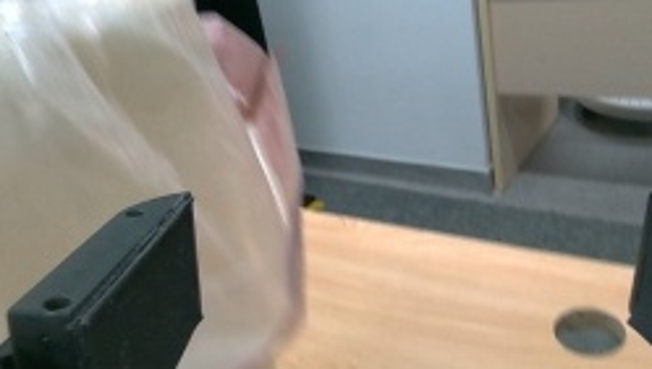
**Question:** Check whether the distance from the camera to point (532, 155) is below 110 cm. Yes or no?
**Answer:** No

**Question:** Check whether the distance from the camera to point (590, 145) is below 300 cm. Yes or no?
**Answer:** Yes

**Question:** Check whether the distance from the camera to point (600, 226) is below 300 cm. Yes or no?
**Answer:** Yes

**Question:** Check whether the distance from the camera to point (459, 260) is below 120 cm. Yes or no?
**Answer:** Yes

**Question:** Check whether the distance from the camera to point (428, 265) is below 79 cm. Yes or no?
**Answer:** Yes

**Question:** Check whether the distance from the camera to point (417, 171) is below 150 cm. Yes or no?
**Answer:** No

